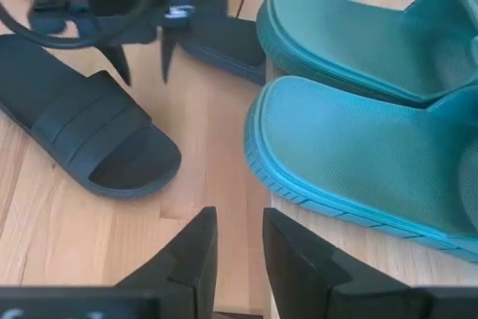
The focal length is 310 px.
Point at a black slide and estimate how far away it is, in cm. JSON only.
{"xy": [74, 110], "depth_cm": 29.0}
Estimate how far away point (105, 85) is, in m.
0.306
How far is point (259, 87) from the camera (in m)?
0.429
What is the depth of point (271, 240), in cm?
9.3
